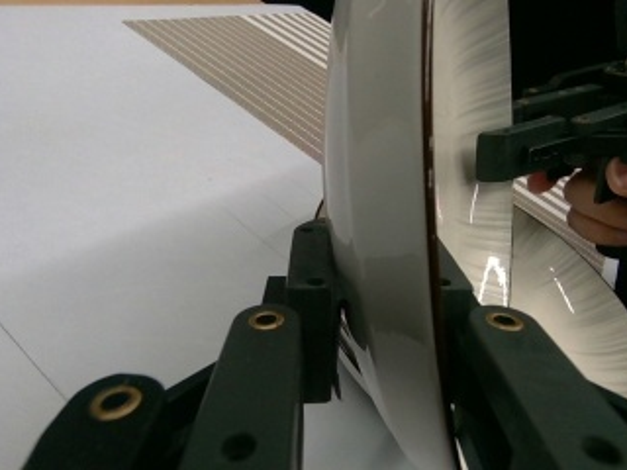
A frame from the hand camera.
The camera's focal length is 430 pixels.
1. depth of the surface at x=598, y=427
4.8 cm
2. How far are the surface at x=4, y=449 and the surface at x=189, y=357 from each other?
6.5 cm
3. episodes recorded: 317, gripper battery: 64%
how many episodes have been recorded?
317 episodes have been recorded.
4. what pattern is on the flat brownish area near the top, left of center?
thin light stripes
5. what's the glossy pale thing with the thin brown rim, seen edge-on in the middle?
It looks like a plate or shallow bowl turned on its side.
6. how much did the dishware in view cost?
can't tell from the photo
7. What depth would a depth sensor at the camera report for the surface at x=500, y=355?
6.2 cm
